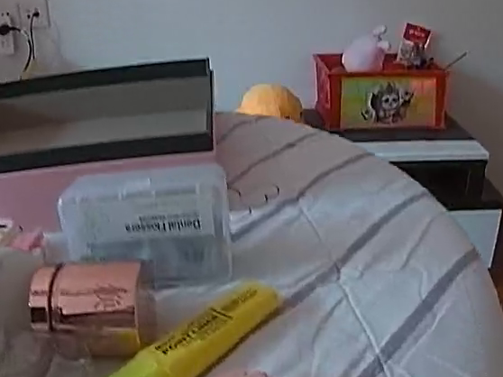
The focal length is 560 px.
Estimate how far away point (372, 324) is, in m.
0.263
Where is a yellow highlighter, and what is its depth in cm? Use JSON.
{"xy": [190, 349], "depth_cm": 24.3}
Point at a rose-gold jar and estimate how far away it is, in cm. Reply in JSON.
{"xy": [100, 305], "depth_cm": 24.4}
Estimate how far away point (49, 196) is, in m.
0.363
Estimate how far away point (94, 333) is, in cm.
24.6
